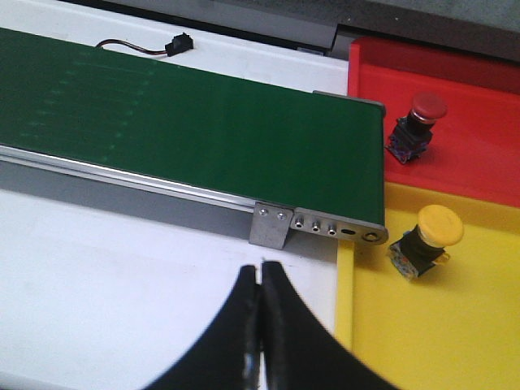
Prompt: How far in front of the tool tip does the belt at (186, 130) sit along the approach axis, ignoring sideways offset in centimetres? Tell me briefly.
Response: About 26.8 centimetres along the axis.

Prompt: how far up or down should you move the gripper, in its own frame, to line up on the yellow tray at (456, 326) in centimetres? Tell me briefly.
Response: Approximately 17.1 centimetres down.

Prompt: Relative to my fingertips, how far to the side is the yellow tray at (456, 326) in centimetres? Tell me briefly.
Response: Something like 17.1 centimetres to the right.

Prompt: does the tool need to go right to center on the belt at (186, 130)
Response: Nope.

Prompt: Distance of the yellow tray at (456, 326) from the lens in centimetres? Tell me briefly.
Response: Close to 35.7 centimetres.

